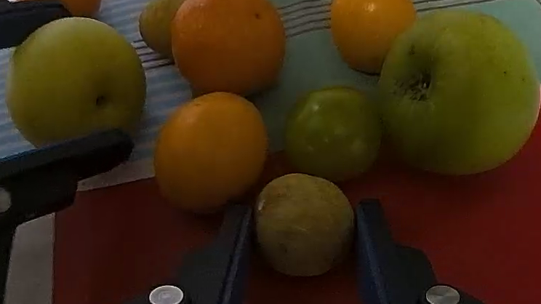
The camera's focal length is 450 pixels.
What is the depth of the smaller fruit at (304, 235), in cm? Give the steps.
Real span ≈ 2.7 cm
Opposite edges: (304, 174), (304, 276)
Span in pixels = 276 - 174 = 102 px
Distance = focal length * real span / span in pixels = 450 * 2.7 / 102 = 11.9 cm
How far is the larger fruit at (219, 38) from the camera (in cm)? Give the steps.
Real span ≈ 3.8 cm
Opposite edges: (171, 38), (284, 38)
Span in pixels = 284 - 171 = 113 px
Distance = focal length * real span / span in pixels = 450 * 3.8 / 113 = 15.1 cm
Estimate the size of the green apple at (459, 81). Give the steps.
Real span ≈ 4.6 cm
Opposite edges: (459, 9), (459, 174)
Span in pixels = 174 - 9 = 165 px
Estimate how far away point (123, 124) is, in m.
0.14
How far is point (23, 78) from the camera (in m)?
0.12
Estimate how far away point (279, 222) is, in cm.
10.9
